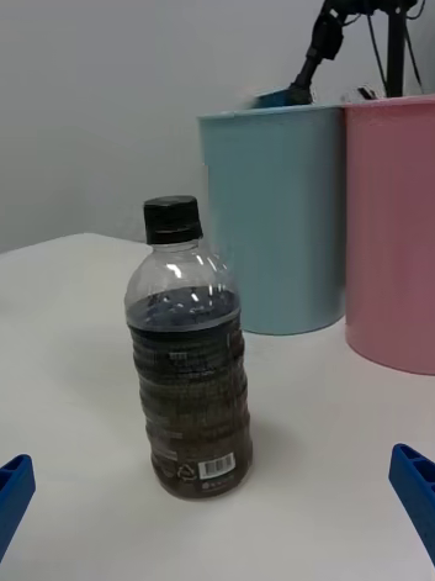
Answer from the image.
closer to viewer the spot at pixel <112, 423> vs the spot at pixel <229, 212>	spot at pixel <112, 423>
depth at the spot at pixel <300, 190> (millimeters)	460
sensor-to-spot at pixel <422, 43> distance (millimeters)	2850
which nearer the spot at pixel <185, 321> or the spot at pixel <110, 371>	spot at pixel <185, 321>
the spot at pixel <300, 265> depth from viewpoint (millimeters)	488
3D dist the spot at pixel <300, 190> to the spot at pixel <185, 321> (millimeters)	247
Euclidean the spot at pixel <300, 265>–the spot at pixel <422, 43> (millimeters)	2937
